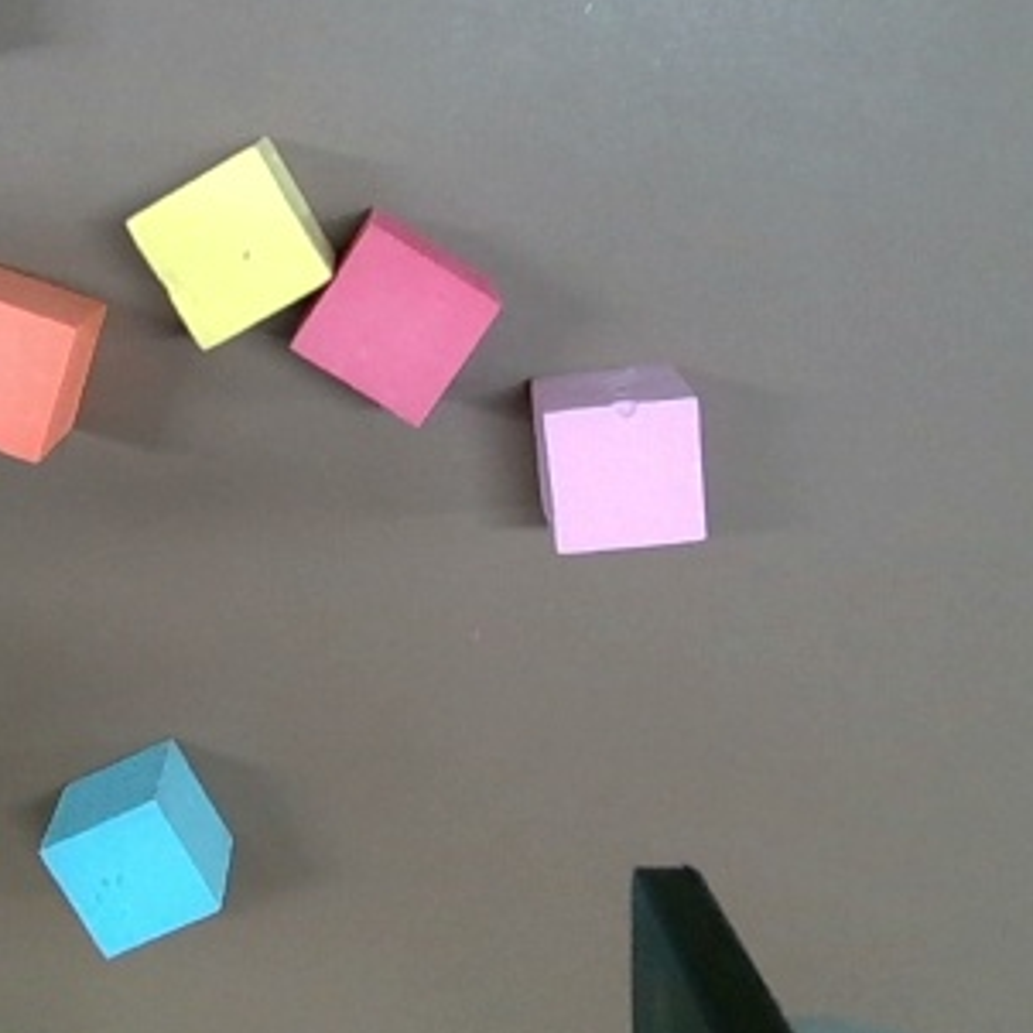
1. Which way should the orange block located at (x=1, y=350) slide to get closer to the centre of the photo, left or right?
right
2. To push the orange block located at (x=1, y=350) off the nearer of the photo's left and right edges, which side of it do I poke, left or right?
right
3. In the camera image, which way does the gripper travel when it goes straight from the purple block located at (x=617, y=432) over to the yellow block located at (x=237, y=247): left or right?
left
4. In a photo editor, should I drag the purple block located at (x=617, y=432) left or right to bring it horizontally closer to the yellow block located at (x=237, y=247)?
left
